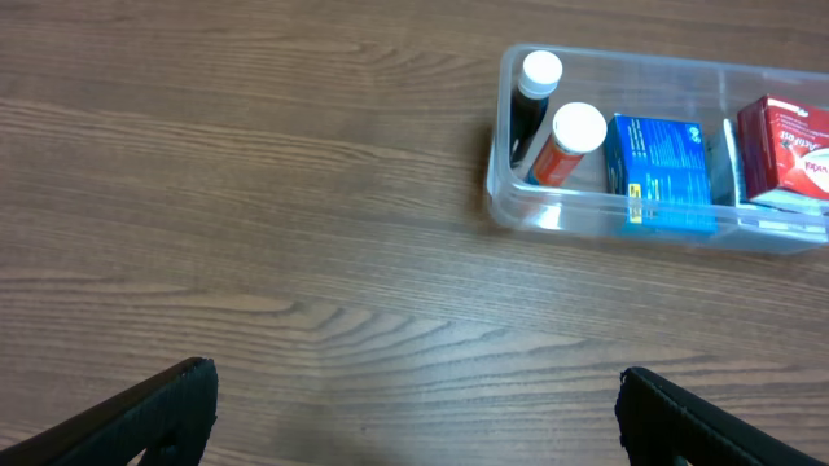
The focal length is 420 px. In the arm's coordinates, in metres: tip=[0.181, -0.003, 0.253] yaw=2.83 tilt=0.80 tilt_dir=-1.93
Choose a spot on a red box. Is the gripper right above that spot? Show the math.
Red box: at (781, 124)
Going straight down, the gripper lands at: (397, 382)
Error right in the picture ≈ 0.308 m
Error up in the picture ≈ 0.200 m
Picture right, in the arm's axes = (cos(yaw), sin(yaw)) = (cos(2.83), sin(2.83)) = (-0.952, 0.307)
Picture up, in the arm's axes = (-sin(yaw), cos(yaw)) = (-0.307, -0.952)
Move = error right × picture right + error up × picture up = 0.308 × (-0.952, 0.307) + 0.200 × (-0.307, -0.952) = (-0.355, -0.096) m
Goal = tip + move = (0.181, -0.003) + (-0.355, -0.096) = (-0.174, -0.099) m
Length of the move = √((-0.355)² + (-0.096)²) = 0.368 m
Lined up (within 0.02 m)? 0.368 ≥ 0.02, so no
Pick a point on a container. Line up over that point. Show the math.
Container: at (635, 84)
Going straight down, the gripper lands at: (397, 382)
Error right in the picture ≈ 0.198 m
Error up in the picture ≈ 0.242 m
Picture right, in the arm's axes = (cos(yaw), sin(yaw)) = (cos(2.83), sin(2.83)) = (-0.952, 0.307)
Picture up, in the arm's axes = (-sin(yaw), cos(yaw)) = (-0.307, -0.952)
Move = error right × picture right + error up × picture up = 0.198 × (-0.952, 0.307) + 0.242 × (-0.307, -0.952) = (-0.263, -0.170) m
Goal = tip + move = (0.181, -0.003) + (-0.263, -0.170) = (-0.082, -0.173) m
Length of the move = √((-0.263)² + (-0.170)²) = 0.313 m
Lined up before the move (within 0.02 m)? 0.313 ≥ 0.02, so no
